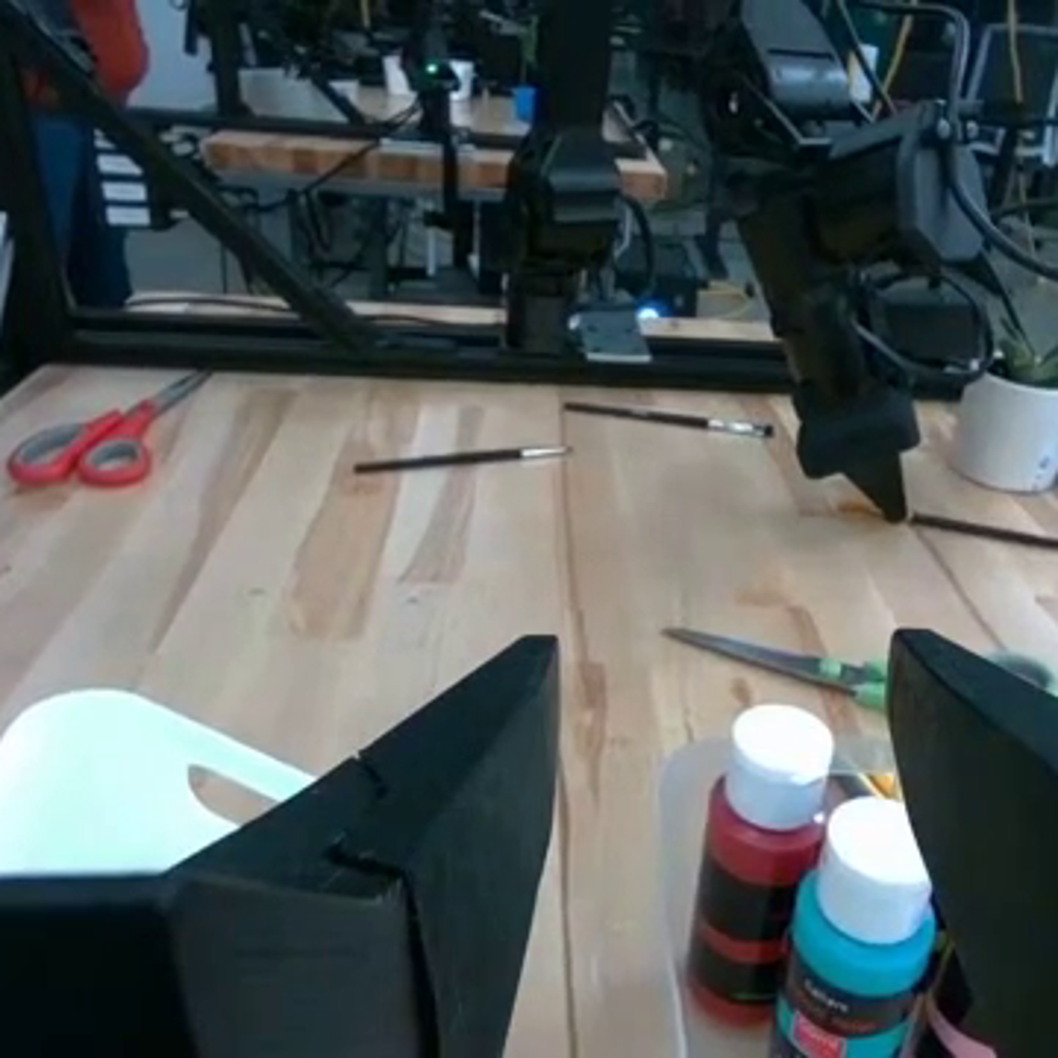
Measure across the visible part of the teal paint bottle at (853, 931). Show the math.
Actual span ≈ 3.3 cm
Edge pixels: (795, 921), (931, 946)
Span in pixels = √((931 − 795)² + (946 − 921)²) = 138 px
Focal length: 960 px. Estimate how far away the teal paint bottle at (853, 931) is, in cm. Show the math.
Depth = focal length × actual span / span in pixels = 960 × 3.3 / 138 = 23.0 cm
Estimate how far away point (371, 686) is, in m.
0.414
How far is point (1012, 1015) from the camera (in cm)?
8.0
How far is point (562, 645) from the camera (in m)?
0.450
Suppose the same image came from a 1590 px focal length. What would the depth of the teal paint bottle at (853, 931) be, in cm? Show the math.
Depth = focal length × actual span / span in pixels = 1590 × 3.3 / 138 = 38.0 cm
